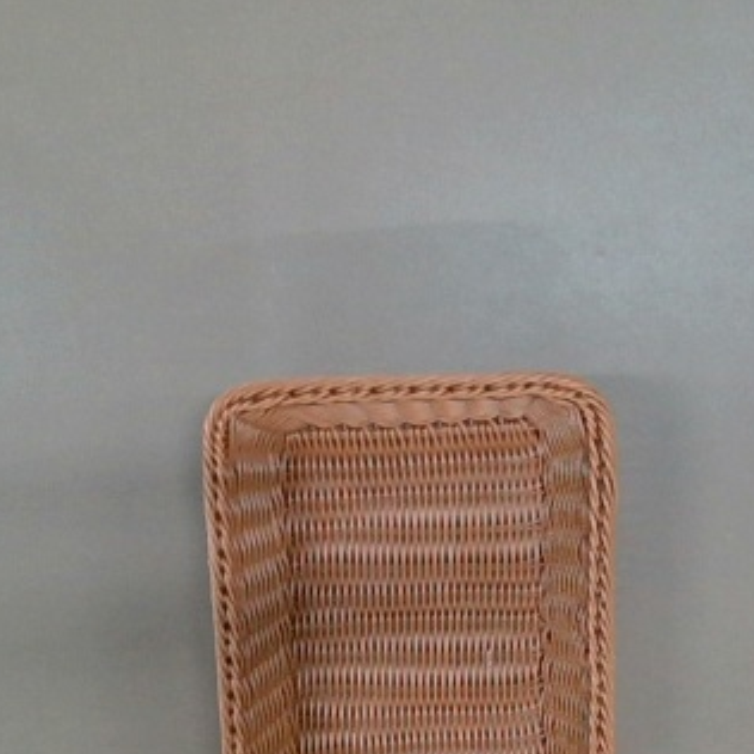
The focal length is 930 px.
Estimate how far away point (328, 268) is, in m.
0.594
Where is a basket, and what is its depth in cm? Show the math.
Location: (413, 643)
Edges: (218, 646), (614, 641)
Size in pixels = √((614 - 218)² + (646 - 641)²) = 396 px
Physical size ≈ 24.6 cm
Depth = focal length · physical size / size in pixels = 930 · 24.6 / 396 = 57.8 cm
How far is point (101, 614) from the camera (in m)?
0.634
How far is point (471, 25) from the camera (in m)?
0.569
